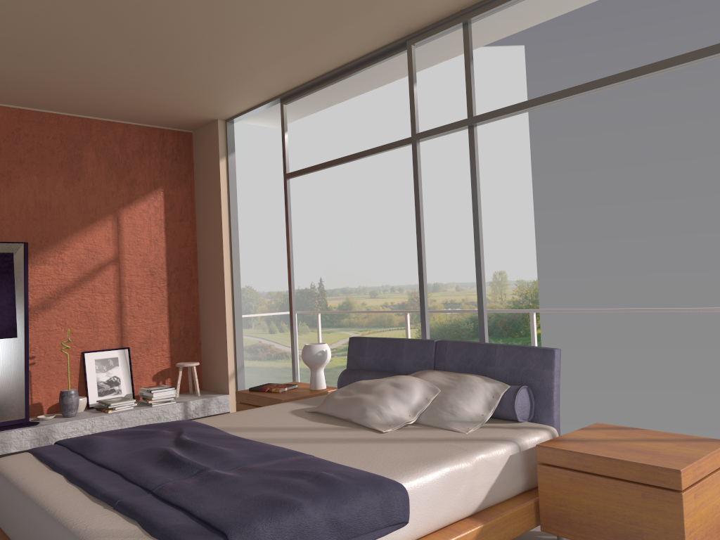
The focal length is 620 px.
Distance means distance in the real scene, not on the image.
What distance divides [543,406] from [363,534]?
1.49 metres

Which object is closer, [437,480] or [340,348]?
[437,480]

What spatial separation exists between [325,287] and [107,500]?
21206 mm

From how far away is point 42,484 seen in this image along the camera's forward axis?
2.55m

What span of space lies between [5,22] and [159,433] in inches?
115

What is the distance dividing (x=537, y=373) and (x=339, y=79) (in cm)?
312

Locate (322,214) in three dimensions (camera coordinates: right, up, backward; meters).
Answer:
(-1.42, 2.11, -23.53)

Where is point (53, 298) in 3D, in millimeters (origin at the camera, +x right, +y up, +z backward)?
(-2921, -271, -5935)

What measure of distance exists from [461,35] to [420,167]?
1.05 metres

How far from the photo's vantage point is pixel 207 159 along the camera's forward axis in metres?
6.75

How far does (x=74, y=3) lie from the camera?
12.7ft

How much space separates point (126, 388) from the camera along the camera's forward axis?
20.5ft

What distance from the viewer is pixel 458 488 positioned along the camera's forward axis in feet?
8.48

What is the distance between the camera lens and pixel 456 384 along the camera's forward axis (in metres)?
3.40

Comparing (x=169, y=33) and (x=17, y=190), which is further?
(x=17, y=190)

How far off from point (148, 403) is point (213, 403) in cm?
64

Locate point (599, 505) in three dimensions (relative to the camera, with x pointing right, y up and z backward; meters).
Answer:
(0.99, -0.98, -2.59)

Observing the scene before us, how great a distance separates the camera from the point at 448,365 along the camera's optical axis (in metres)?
3.81

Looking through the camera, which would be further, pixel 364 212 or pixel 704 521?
pixel 364 212

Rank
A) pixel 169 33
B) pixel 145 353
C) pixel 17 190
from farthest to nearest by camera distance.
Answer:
pixel 145 353 → pixel 17 190 → pixel 169 33

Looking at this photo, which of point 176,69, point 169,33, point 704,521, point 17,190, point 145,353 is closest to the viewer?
point 704,521

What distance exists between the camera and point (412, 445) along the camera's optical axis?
2.89m

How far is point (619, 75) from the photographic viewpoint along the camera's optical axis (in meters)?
3.43
